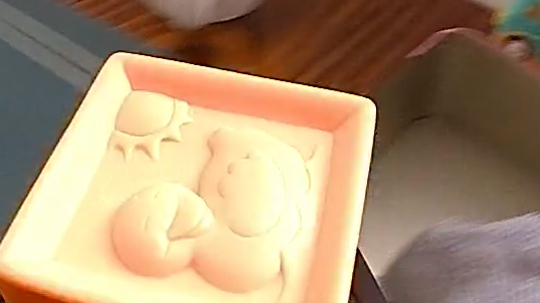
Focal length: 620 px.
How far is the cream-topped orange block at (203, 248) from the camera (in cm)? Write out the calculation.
Actual span ≈ 5.1 cm
Opposite edges: (17, 213), (350, 277)
Apparent span = √((350 - 17)² + (277 - 213)²) = 339 px
Distance = focal length · actual span / apparent span = 620 · 5.1 / 339 = 9.3 cm
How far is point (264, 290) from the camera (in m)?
0.086
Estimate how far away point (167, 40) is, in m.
0.371
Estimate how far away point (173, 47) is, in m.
0.366
